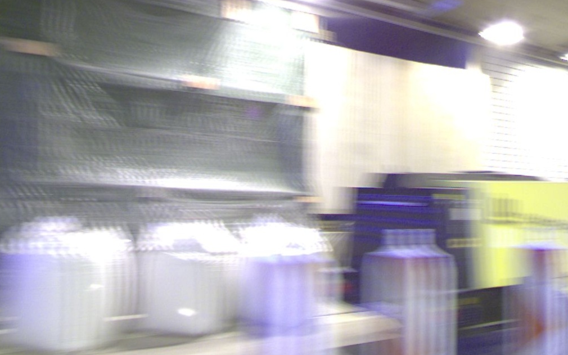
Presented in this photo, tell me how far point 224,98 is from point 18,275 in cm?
379

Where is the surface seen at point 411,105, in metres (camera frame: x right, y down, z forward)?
(2.15, -1.17, 9.74)

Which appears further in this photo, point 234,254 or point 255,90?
point 255,90

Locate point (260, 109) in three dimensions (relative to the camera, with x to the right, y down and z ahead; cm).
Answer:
(-35, -95, 809)

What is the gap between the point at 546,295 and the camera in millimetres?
3909

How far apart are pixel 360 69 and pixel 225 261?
169 inches

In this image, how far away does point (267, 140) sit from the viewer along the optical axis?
8204 mm

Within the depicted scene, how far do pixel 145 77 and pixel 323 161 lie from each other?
3.04 m

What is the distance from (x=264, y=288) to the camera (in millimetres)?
6266

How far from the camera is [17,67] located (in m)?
6.12

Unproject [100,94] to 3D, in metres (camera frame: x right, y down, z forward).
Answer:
(-2.27, -0.98, 6.69)

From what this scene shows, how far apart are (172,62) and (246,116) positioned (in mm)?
1302

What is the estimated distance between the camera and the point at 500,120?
11267mm

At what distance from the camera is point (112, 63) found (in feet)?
22.1

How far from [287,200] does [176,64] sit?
8.13 feet

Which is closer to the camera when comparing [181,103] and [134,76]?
[134,76]

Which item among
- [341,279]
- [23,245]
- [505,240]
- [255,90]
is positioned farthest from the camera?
[255,90]

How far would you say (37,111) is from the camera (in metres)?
6.23

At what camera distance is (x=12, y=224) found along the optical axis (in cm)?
593

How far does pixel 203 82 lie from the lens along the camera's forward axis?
7.47m

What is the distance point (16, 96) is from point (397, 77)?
20.0 feet

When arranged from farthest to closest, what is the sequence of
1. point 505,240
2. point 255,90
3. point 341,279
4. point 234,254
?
point 255,90, point 234,254, point 341,279, point 505,240

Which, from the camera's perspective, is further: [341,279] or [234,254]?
[234,254]
